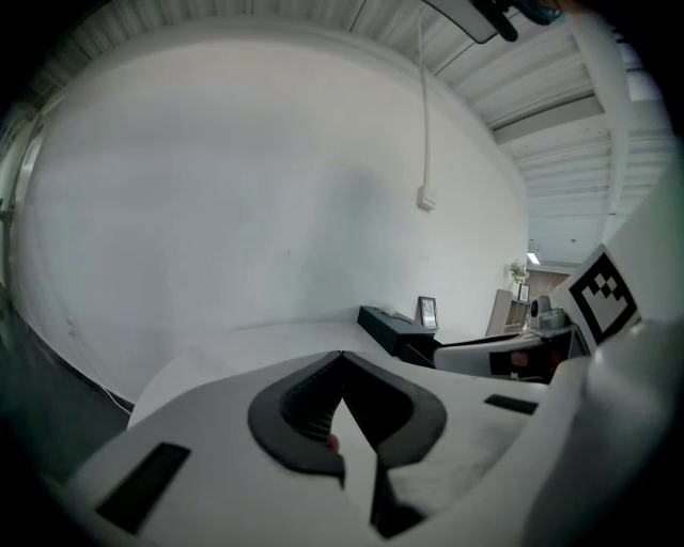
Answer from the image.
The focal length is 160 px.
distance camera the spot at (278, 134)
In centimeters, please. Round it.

41 centimeters.

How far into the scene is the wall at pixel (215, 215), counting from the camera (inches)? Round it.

15 inches.

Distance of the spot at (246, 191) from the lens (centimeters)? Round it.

41 centimeters.

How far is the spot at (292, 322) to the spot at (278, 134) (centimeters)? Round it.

63 centimeters.

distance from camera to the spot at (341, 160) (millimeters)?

500 millimeters.

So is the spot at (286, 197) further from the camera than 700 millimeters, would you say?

No.

